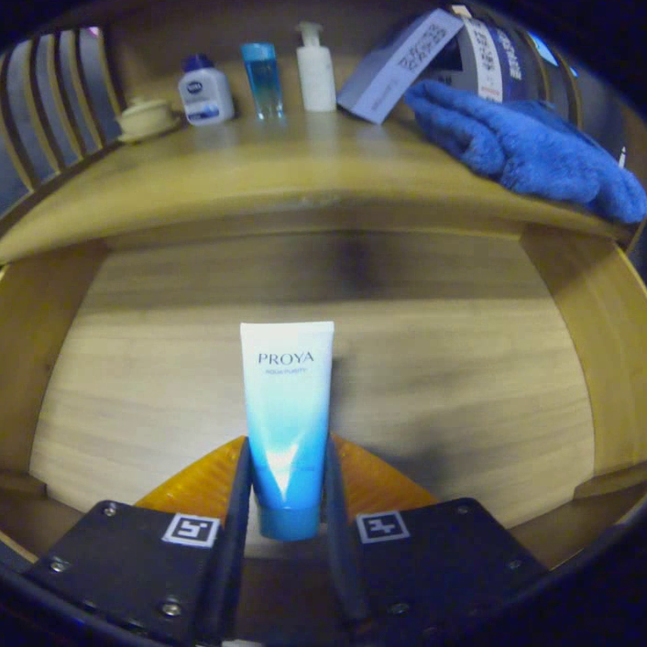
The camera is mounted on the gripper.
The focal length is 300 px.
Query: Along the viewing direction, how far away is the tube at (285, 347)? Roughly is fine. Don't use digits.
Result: Twelve centimetres.
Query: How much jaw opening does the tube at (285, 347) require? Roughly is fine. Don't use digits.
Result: Three centimetres.
